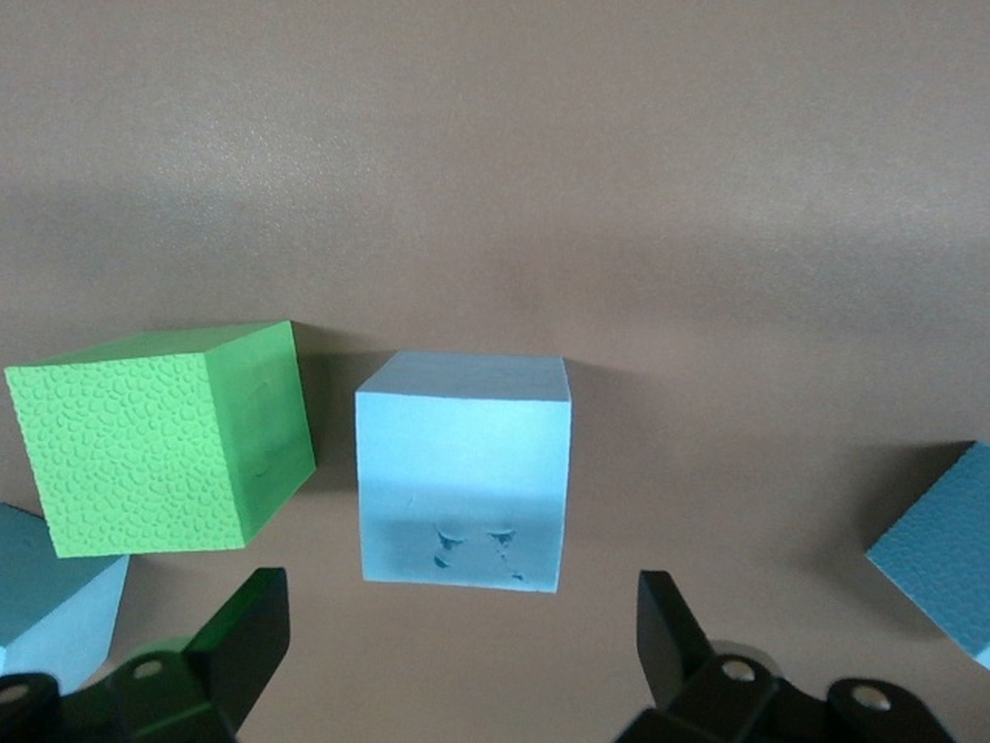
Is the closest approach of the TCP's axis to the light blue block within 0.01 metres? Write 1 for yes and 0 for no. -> 0
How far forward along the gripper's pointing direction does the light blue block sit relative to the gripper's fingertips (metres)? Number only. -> 0.011
